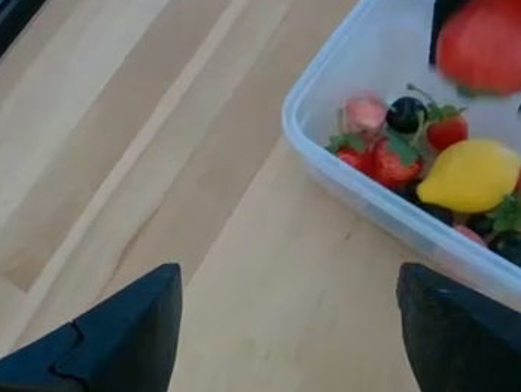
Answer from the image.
<question>How wide is the yellow lemon near x=468, y=184 from the gripper's point of view? (in cm)</question>
<answer>It measures about 4.6 cm.</answer>
<question>Which is at less depth: the strawberry near x=494, y=40 or the yellow lemon near x=468, y=184?</question>
<answer>The strawberry is nearer the lens.</answer>
<question>What depth would a depth sensor at the camera report for the dark berry near x=508, y=245? (in cm)</question>
<answer>Looks like 28.2 cm.</answer>
